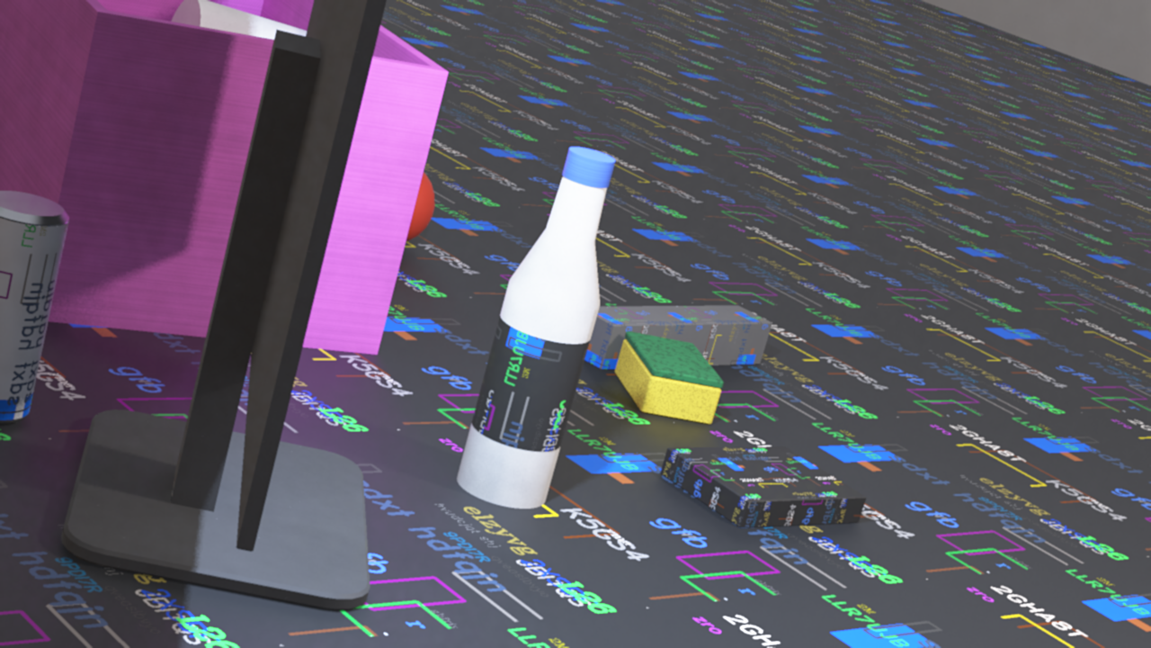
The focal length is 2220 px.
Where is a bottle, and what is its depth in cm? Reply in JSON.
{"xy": [539, 346], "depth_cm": 139.7}
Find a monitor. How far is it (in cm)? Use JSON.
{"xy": [266, 321], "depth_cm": 118.1}
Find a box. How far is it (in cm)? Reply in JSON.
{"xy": [684, 324], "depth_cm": 181.9}
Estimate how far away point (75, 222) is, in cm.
151.6
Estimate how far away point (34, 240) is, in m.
1.295
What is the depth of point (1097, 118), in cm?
415.7
